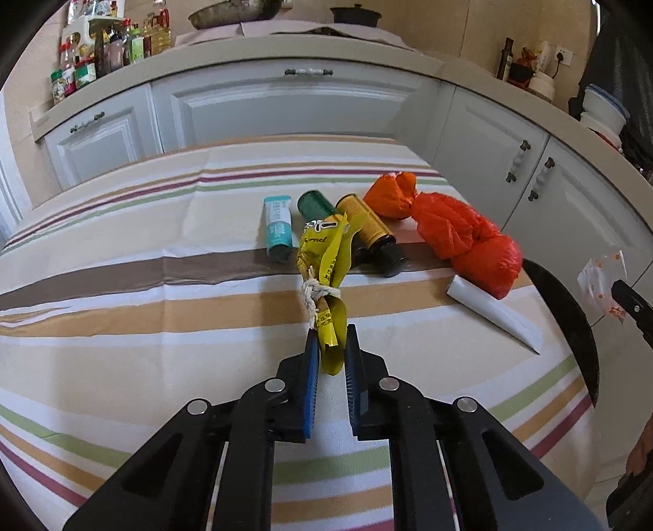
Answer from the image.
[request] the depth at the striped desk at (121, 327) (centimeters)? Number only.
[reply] 12.2
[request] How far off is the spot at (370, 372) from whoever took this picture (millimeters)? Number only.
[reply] 83
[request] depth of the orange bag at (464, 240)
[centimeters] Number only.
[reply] 16.0
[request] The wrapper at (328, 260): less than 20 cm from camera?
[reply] yes
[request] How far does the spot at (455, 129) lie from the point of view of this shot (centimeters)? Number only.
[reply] 59.5
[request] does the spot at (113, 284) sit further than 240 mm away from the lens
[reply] no
